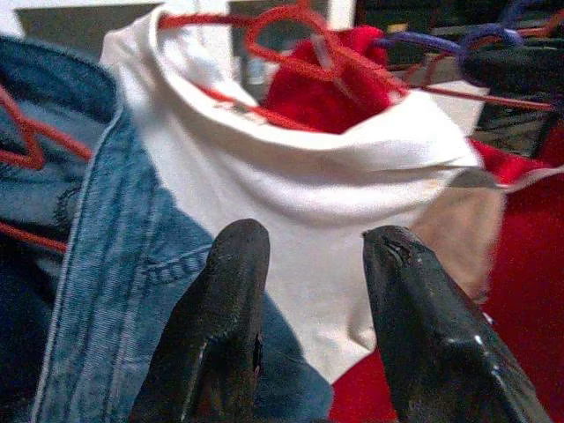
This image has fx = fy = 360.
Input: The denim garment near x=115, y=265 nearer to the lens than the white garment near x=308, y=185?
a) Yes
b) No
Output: a)
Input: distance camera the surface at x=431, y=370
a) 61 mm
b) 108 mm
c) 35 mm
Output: a)
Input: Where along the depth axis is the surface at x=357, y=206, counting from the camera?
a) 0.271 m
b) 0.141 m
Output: a)
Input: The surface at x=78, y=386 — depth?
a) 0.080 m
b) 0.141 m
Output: b)
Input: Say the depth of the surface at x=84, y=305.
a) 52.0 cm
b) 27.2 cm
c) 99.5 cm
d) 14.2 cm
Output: d)
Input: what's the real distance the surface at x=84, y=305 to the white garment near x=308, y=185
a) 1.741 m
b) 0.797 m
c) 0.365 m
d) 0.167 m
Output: d)
